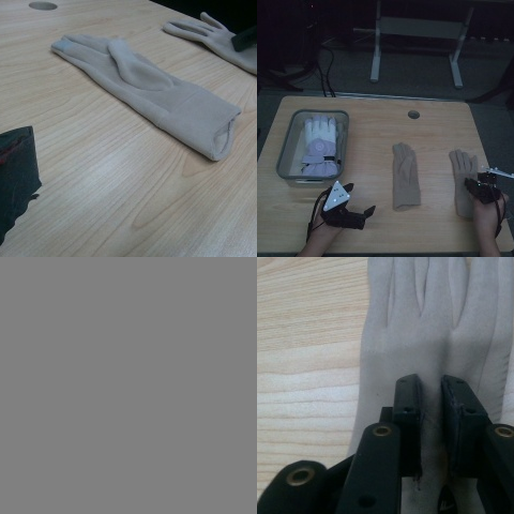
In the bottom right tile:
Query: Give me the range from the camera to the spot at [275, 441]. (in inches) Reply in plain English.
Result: The distance from the camera to the spot at [275, 441] is 5.3 in.
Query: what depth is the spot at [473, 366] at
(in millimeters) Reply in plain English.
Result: From the viewpoint of this photo, the spot at [473, 366] is 98 mm away.
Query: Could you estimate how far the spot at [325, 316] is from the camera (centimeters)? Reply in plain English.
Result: The spot at [325, 316] lies at roughly 16.3 cm from the camera.
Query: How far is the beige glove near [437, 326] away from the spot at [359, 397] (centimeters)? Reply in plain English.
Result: Measured in 3D, the distance from the beige glove near [437, 326] to the spot at [359, 397] is 5.2 cm.
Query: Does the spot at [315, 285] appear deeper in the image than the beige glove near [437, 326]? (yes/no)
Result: yes
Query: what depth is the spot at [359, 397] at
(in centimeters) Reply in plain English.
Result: From the viewpoint of this photo, the spot at [359, 397] is 11.9 cm away.
